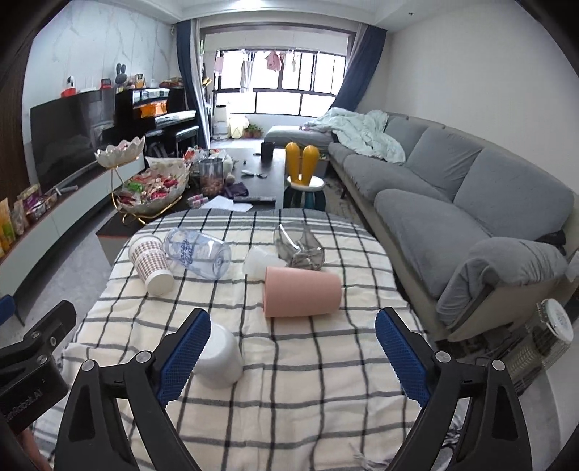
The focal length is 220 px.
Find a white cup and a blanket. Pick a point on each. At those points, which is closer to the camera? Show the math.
White cup: pixel (258, 259), depth ≈ 35.7 cm
Blanket: pixel (360, 133), depth ≈ 199.3 cm
Comparison: 35.7 < 199.3
Answer: white cup
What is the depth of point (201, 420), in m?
0.183
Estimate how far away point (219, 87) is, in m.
3.401
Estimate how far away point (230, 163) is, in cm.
99.5
